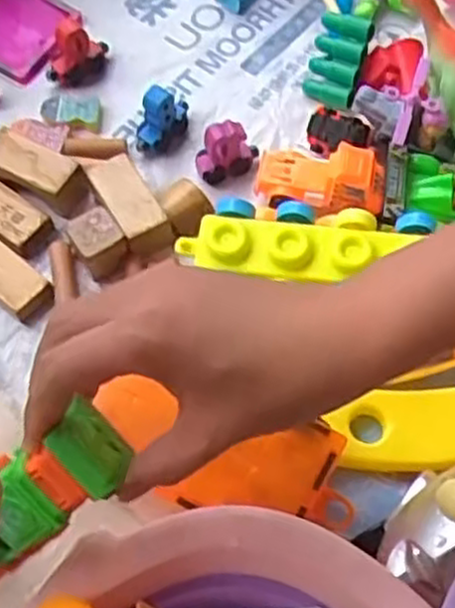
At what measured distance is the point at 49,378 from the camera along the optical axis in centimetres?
29.0

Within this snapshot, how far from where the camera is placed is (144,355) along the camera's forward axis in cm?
28.0

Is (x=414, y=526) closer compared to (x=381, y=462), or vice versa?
(x=414, y=526)

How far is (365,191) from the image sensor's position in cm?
50.3

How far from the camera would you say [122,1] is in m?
0.63

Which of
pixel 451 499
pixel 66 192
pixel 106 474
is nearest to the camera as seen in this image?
pixel 106 474

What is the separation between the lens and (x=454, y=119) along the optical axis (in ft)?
1.75

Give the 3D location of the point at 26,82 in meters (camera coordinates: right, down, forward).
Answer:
(-0.144, -0.159, 0.593)

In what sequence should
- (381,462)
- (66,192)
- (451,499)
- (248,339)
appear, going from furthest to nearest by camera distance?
(66,192), (381,462), (451,499), (248,339)

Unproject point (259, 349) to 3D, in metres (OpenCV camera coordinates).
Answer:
(0.012, 0.016, 0.272)

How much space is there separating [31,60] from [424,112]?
0.948 ft

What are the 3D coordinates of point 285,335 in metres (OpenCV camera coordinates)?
(0.021, 0.011, 0.271)

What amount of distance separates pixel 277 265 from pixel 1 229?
187mm

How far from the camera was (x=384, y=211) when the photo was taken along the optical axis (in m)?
0.50

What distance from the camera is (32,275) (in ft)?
1.66

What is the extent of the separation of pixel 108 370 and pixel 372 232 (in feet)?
0.76

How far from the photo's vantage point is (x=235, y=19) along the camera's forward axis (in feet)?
2.03

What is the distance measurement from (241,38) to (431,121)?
17.2cm

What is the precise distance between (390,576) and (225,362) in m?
0.15

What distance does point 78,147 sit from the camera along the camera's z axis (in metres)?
0.55

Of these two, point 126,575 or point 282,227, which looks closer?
point 126,575

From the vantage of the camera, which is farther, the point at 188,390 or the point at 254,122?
the point at 254,122

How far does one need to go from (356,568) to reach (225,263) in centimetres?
19.6
